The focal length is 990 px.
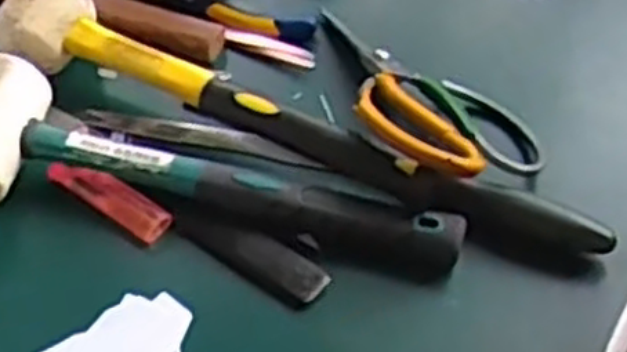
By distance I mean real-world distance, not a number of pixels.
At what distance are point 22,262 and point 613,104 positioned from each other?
0.354 meters

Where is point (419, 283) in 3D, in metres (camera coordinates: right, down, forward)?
(0.054, 0.056, 0.515)

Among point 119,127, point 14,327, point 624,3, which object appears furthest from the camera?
point 624,3

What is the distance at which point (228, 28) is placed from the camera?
24.58 inches

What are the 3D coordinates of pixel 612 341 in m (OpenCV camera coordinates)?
(0.146, 0.081, 0.494)

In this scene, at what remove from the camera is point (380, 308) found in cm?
50.5

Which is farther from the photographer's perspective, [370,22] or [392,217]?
[370,22]

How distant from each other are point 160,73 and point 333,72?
11.8cm

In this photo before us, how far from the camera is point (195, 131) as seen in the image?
1.897ft

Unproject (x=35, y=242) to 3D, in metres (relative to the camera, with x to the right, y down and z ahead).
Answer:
(-0.150, 0.036, 0.526)

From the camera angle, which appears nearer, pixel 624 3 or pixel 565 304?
pixel 565 304

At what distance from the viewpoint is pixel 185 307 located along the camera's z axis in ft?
1.623

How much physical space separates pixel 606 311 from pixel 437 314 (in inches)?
3.26

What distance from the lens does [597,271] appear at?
20.40 inches

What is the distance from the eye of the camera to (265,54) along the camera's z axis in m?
0.615

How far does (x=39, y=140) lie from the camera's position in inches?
21.08

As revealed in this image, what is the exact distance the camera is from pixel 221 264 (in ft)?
1.686

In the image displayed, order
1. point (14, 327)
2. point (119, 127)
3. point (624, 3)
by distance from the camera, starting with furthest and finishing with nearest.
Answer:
point (624, 3), point (119, 127), point (14, 327)

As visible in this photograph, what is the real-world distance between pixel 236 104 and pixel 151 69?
0.202 feet

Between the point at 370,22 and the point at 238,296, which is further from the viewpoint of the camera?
the point at 370,22

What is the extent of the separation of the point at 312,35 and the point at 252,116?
114 mm

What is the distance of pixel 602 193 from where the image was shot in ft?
1.828

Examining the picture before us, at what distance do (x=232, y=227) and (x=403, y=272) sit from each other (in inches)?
3.64
